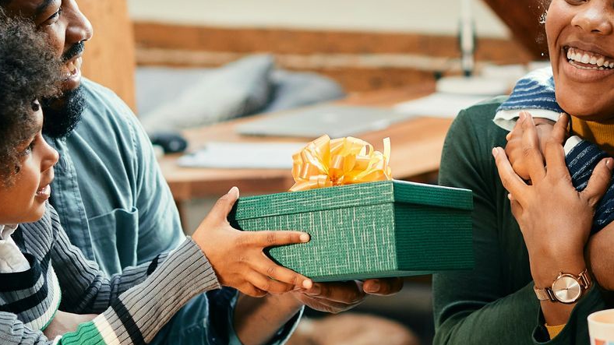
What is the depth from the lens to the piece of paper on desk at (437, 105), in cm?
405.5
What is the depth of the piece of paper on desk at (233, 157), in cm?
325.4
